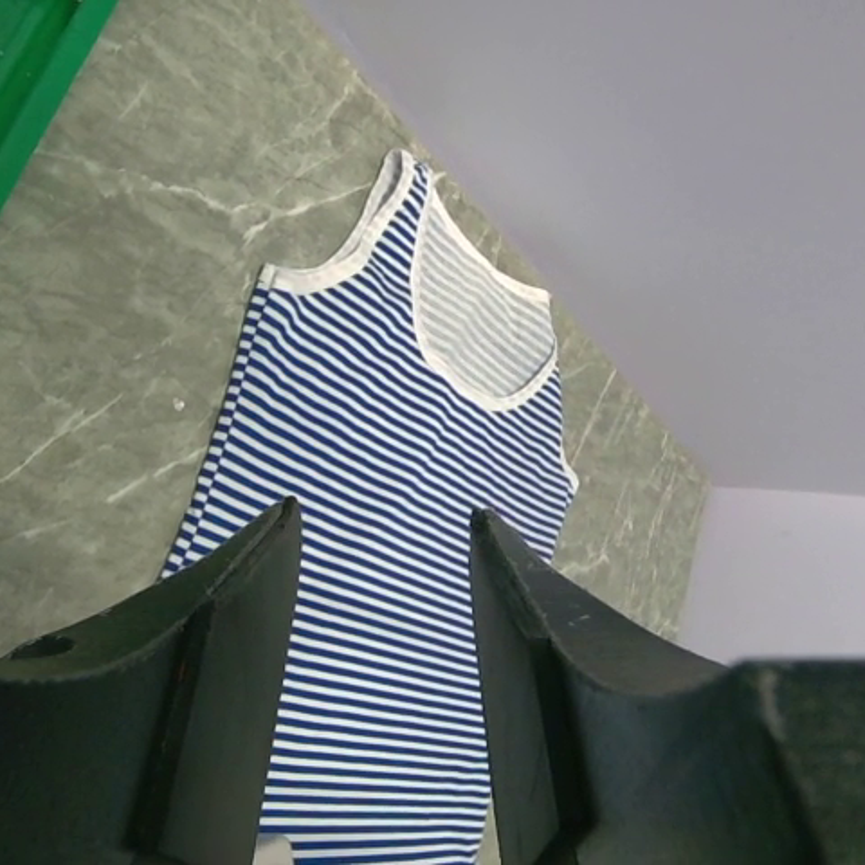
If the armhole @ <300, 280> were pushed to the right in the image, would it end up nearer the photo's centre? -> Yes
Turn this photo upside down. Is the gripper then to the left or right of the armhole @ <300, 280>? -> Left
